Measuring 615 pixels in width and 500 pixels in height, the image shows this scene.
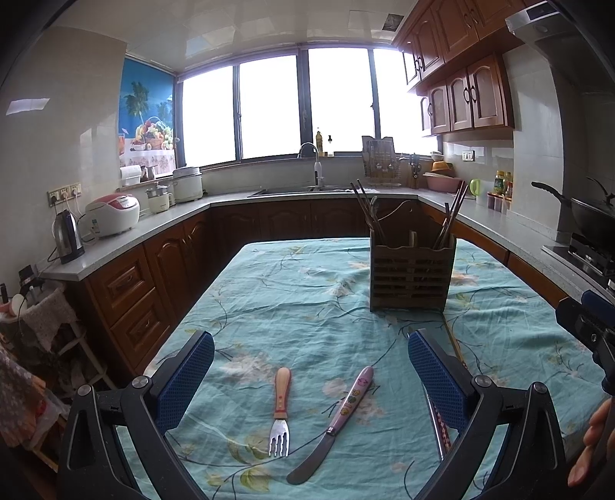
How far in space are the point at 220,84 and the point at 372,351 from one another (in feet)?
8.174

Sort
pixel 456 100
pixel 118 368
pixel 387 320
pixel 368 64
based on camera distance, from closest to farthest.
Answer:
1. pixel 387 320
2. pixel 118 368
3. pixel 456 100
4. pixel 368 64

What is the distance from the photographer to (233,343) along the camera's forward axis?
32.4 centimetres

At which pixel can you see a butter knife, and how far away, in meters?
(334, 423), 0.198 meters

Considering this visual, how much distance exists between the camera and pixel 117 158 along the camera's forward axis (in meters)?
1.074

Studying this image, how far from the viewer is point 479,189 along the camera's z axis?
1350 millimetres

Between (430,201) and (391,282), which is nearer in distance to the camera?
(391,282)

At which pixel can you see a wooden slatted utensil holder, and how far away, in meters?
[411,275], 0.361 meters

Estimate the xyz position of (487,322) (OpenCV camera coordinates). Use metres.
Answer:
(0.286, 0.104, 0.305)

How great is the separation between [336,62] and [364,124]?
65.6cm

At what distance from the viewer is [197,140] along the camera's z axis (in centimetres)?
197.2

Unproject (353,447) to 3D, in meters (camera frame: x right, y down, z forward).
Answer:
(0.039, 0.176, 0.171)

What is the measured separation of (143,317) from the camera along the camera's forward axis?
846 millimetres

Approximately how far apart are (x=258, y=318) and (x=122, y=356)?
30.90 inches

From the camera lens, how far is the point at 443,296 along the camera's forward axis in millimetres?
356

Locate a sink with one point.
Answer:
[296,189]

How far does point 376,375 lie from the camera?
0.256 metres

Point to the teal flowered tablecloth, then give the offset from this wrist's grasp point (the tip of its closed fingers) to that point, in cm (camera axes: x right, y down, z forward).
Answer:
[300,304], offset (-1.8, 4.5, 28.5)

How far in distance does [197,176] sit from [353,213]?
4.076 feet

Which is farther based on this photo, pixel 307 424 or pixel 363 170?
pixel 363 170

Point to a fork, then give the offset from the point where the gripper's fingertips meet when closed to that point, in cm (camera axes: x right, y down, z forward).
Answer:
[281,414], offset (-3.0, 12.8, 8.4)

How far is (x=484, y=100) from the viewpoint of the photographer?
2.727 feet

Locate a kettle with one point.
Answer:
[68, 237]
